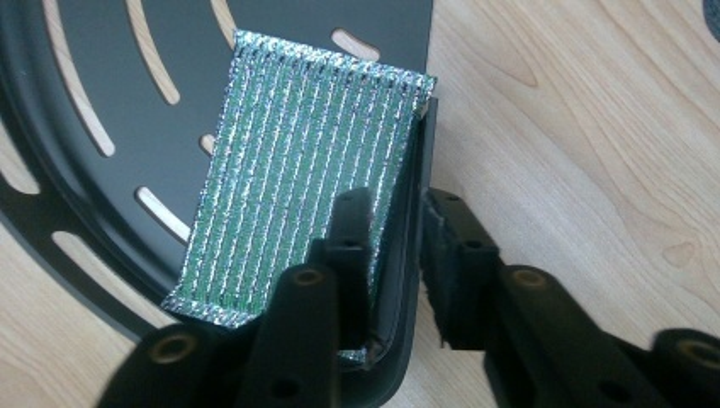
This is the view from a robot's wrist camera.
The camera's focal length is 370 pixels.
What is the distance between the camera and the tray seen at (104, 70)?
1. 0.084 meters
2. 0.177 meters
2.
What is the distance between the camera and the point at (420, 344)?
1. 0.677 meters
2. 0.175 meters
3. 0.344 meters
2.
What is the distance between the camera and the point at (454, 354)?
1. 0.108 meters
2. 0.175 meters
2.
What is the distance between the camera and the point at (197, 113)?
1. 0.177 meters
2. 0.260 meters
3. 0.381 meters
1.
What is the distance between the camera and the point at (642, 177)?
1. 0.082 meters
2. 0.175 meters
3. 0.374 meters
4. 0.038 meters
2.
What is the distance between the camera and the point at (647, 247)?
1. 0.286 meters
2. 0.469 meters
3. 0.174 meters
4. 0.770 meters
3.
